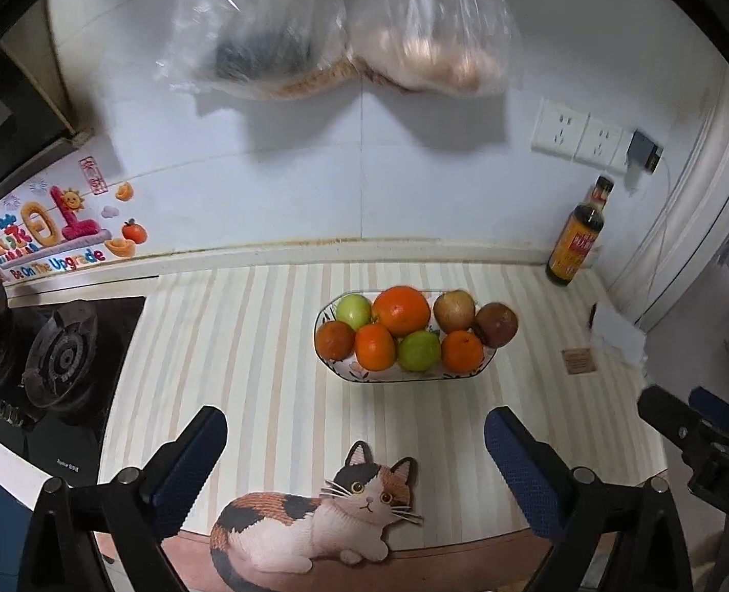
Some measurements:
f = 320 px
measured depth of the spot at pixel (281,332) (millimetres)	469
measured depth of the spot at pixel (425,226) (millimetres)	523
measured depth of the spot at pixel (242,113) (millimetres)	343
measured depth of the spot at pixel (593,322) (millimetres)	468
measured depth of the spot at pixel (434,551) (millimetres)	274
measured depth of the spot at pixel (208,541) (millimetres)	266
the spot at pixel (272,309) observed depth (millimetres)	495
d(the spot at pixel (208,541), the spot at pixel (272,309)) (millimetres)	367
